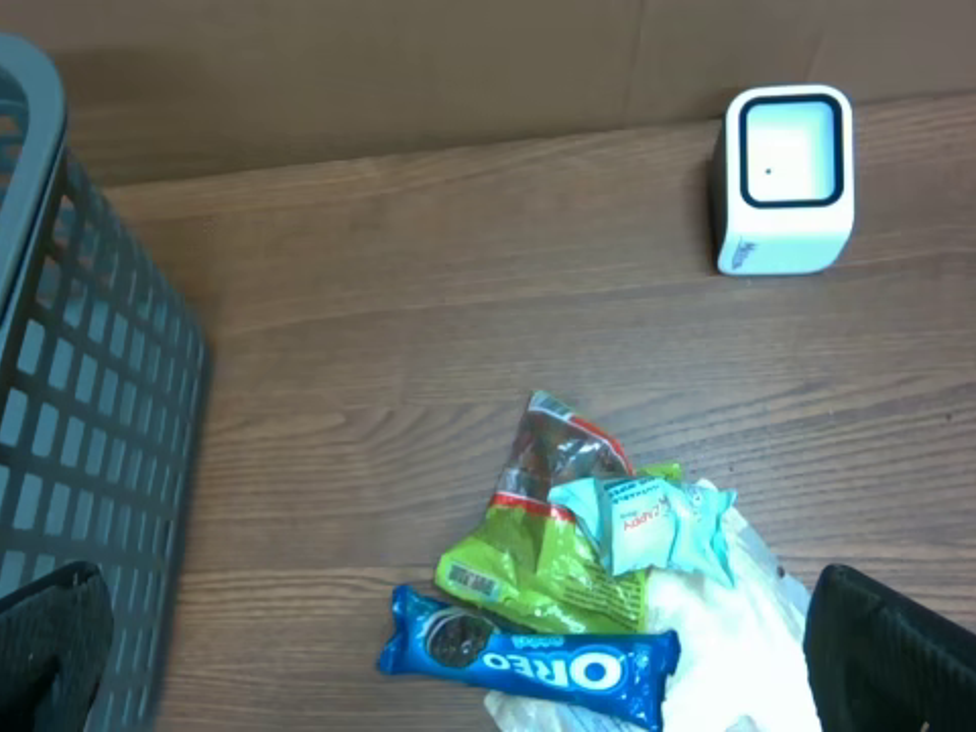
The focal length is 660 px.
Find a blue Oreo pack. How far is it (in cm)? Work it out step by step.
Pixel: (596, 672)
Edges: (394, 625), (663, 681)
Size in pixels = sqrt((663 - 394)^2 + (681 - 625)^2) = 275 px
True size ≈ 17.4 cm
Depth = focal length * true size / size in pixels = 660 * 17.4 / 275 = 41.8 cm
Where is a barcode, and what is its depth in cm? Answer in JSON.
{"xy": [466, 578], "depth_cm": 45.6}
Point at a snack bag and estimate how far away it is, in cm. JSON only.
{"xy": [523, 570], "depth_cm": 44.2}
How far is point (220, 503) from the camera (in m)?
0.526
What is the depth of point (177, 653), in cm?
48.8
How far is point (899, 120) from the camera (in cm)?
56.9
